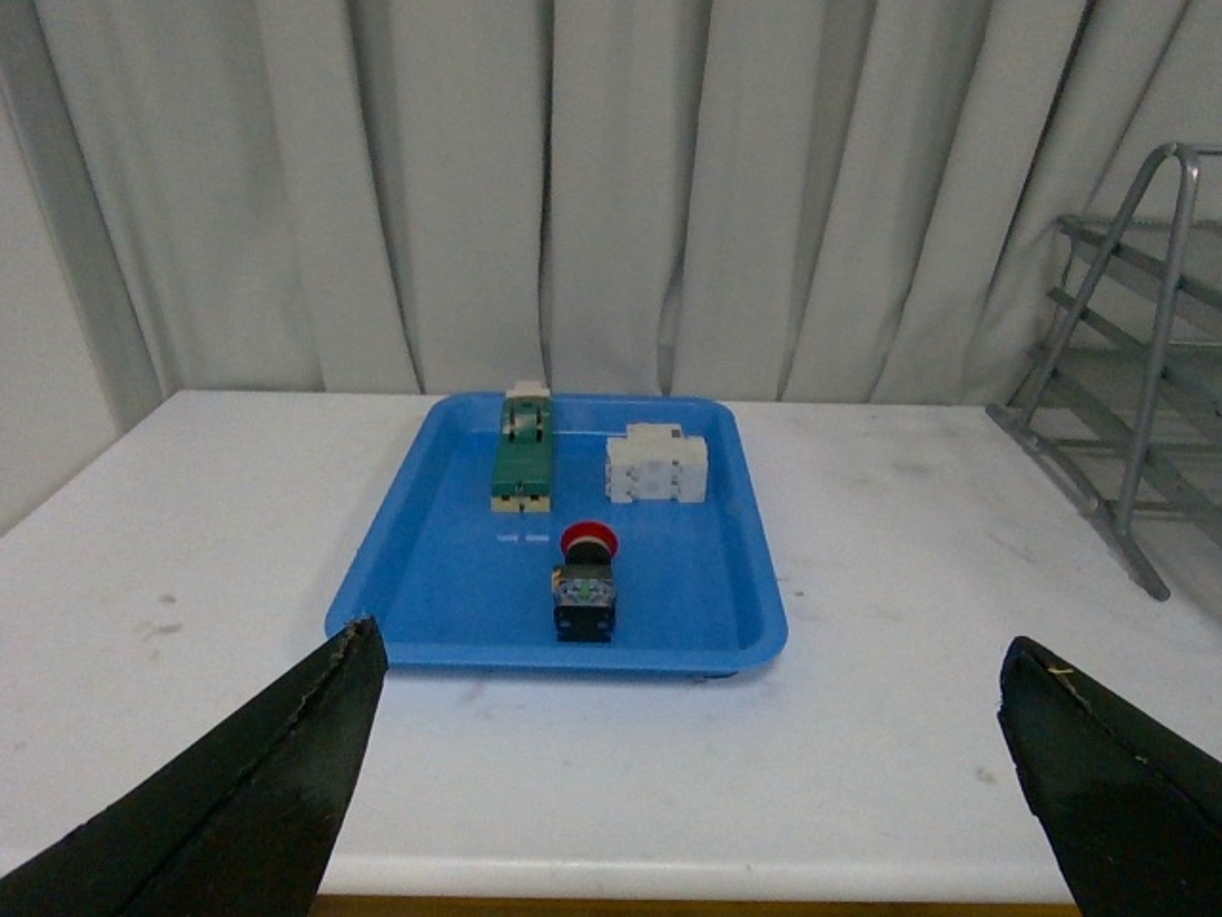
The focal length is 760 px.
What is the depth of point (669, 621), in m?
0.480
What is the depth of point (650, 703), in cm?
42.4
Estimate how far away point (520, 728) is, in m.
0.408
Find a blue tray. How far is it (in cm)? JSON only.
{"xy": [430, 554], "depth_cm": 53.5}
